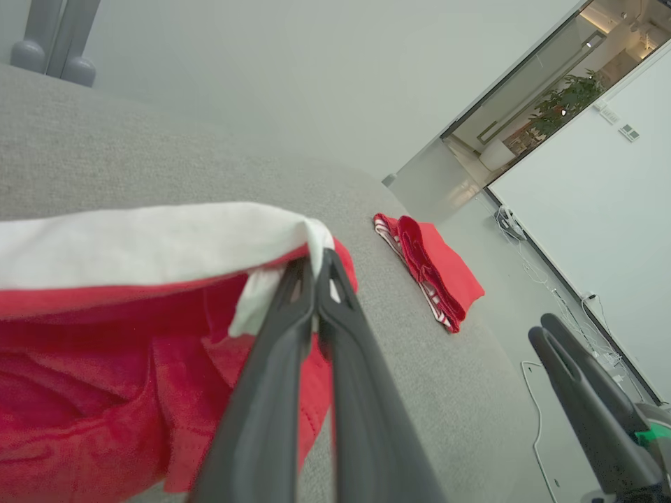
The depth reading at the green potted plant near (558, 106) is 3821 millimetres.
